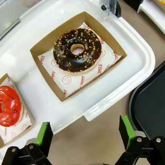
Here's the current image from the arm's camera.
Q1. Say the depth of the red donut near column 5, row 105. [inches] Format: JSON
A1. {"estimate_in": 8.6}

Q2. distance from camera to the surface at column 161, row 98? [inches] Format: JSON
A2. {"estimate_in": 8.6}

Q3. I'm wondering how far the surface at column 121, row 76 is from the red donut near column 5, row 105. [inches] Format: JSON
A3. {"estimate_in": 9.4}

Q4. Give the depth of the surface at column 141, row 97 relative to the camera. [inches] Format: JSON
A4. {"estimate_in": 8.9}

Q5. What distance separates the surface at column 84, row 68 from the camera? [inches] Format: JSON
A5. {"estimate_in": 8.4}

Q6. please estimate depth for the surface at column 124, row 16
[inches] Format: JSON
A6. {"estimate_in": 10.1}

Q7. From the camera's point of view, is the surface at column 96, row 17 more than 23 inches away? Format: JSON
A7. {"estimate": false}

